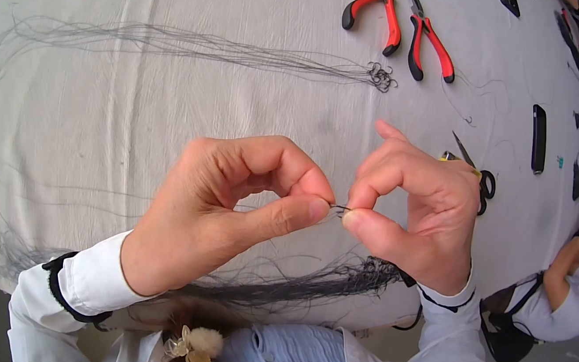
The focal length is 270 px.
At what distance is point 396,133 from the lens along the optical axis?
0.621ft

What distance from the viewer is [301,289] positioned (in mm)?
273

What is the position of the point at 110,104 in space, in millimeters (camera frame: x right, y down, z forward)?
(-164, -70, 202)

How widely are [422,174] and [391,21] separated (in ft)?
0.725

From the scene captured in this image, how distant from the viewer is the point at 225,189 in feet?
0.420

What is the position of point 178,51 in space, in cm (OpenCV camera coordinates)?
(-10.0, -11.8, 21.2)

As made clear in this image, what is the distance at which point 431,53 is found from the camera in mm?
280

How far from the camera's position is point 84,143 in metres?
0.199

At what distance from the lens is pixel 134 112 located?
0.210 m

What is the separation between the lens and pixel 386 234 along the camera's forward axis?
0.124m

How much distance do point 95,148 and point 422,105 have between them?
0.354m

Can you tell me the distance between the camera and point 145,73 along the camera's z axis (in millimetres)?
206

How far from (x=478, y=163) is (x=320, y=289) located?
0.282 metres

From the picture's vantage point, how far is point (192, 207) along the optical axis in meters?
0.118

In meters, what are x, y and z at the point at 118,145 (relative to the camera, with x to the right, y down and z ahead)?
(-0.155, -0.031, 0.210)
